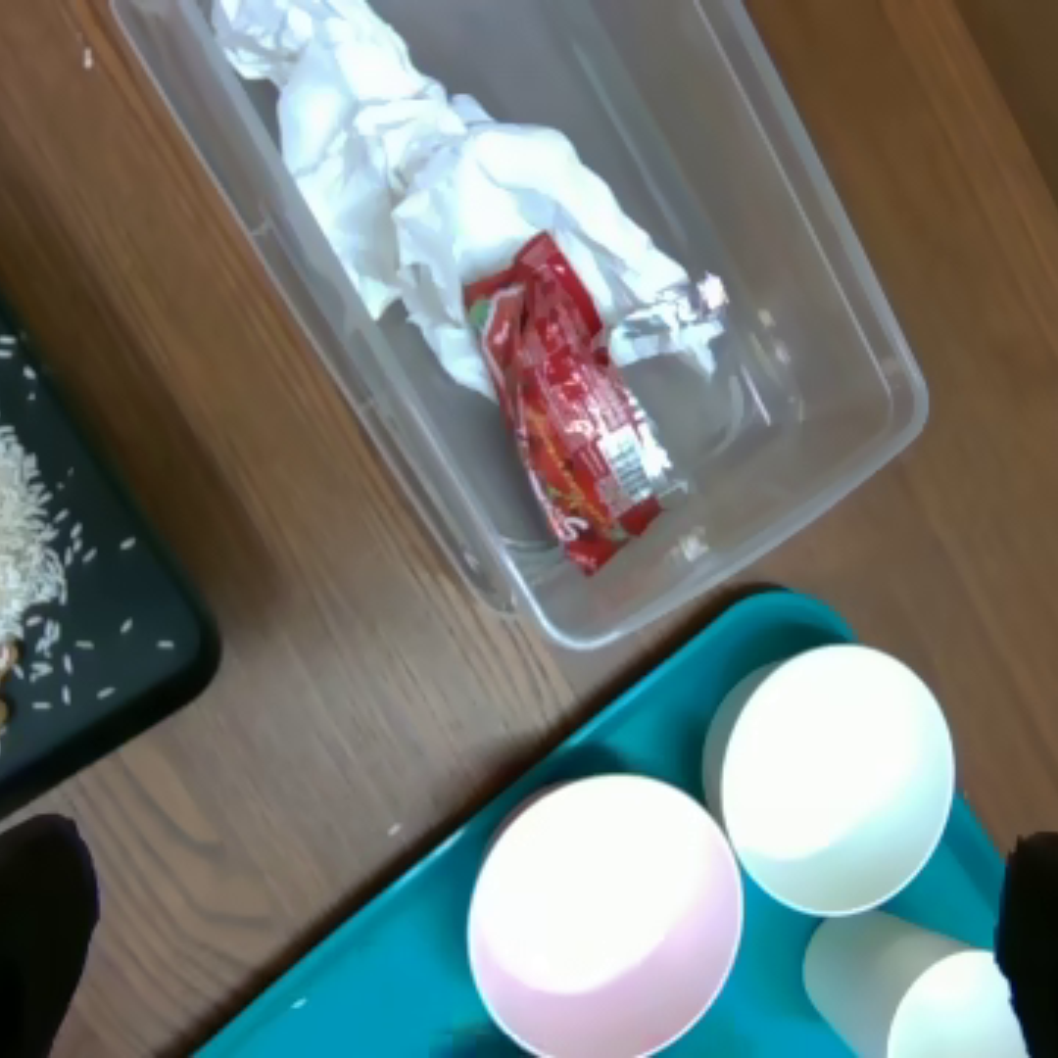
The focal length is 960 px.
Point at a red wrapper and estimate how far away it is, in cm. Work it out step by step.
Position in the image: (595, 456)
Endpoints: (503, 271), (631, 536)
Apparent size = sqrt((631 - 503)^2 + (536 - 271)^2) = 294 px
True size: about 12.6 cm
Depth = focal length * true size / apparent size = 960 * 12.6 / 294 = 41.1 cm
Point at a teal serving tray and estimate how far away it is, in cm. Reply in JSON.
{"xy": [374, 997], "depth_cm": 41.1}
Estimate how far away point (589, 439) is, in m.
0.407
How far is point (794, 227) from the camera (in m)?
0.385
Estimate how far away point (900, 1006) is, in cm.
39.2
